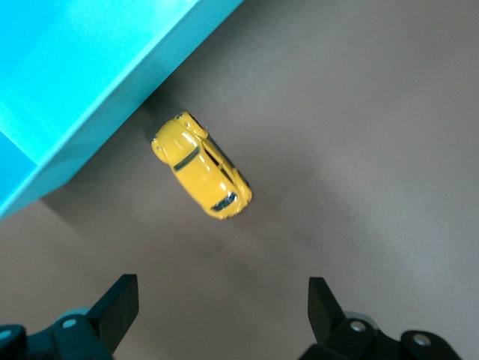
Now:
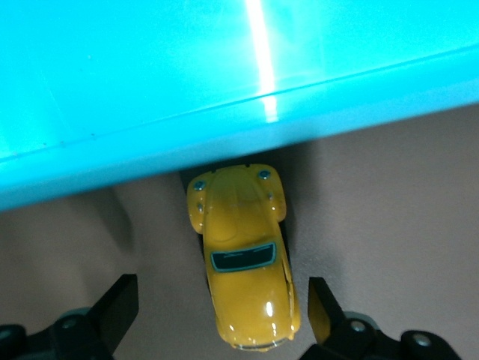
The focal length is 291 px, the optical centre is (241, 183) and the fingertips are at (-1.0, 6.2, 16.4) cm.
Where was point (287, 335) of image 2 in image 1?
[237, 192]
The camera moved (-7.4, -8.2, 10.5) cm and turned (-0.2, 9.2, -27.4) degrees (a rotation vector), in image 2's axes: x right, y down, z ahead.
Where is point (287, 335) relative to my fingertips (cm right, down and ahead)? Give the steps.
Match in image 1: (237, 192)
Lens distortion: small
Without the rotation = (237, 192) rotated by (0.2, -9.2, 27.4) degrees = (188, 177)
Disparity in y = 177 - 335 = -158 px
Pixels from centre = 177 - 183 = -6 px
Depth = (focal length * move down - pixels from centre * move ahead) / disparity = (291 * (-8.2) - (-6) * 10.5) / (-158) = (-2386.2 - (-63)) / (-158) = -2323.2 / (-158) = 14.7 cm
Right of the camera = (x - centre x) * depth / focal length = (287 - 241) * 14.7 / 291 = 2.3 cm
Down from the camera = (y - centre y) * depth / focal length = (335 - 183) * 14.7 / 291 = 7.7 cm
From the fingertips = (right, down, depth) - fingertips = (2.3, 7.7, 14.7) - (-1.0, 6.2, 16.4) = (3.3, 1.5, -1.7) cm
Between the fingers? maybe
